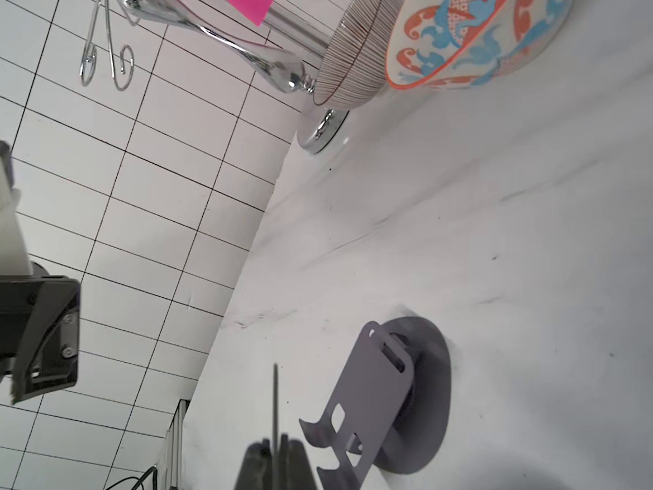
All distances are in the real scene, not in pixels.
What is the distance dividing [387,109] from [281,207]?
26.2 centimetres

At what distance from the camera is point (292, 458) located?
3.30 inches

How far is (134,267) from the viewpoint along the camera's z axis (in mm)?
676

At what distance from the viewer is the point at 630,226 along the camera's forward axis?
15.9 centimetres

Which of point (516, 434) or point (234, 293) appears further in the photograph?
point (234, 293)

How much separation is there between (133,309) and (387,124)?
586 mm

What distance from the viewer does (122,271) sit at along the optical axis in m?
0.669

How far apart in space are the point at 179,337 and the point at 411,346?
62.4 cm

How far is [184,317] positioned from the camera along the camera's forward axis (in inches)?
28.70

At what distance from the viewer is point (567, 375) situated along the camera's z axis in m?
0.159

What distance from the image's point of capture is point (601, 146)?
18.0cm

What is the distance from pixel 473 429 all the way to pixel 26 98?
747 mm

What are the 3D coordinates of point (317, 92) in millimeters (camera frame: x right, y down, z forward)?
(-13, -149, 397)

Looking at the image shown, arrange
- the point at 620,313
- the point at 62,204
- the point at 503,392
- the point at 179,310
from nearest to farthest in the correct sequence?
the point at 620,313, the point at 503,392, the point at 62,204, the point at 179,310

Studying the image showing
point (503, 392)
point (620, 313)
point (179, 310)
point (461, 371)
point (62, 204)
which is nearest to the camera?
point (620, 313)

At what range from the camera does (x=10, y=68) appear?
546 mm

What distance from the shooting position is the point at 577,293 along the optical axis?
16.6 cm

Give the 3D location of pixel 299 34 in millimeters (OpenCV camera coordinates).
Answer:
(-56, -359, 688)

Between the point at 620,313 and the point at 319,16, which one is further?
the point at 319,16

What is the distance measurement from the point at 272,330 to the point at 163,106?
1.464 ft

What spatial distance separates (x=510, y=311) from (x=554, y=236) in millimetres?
37

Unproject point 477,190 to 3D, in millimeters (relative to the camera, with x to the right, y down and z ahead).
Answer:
(86, -30, 234)

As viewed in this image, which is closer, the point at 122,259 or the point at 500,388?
the point at 500,388
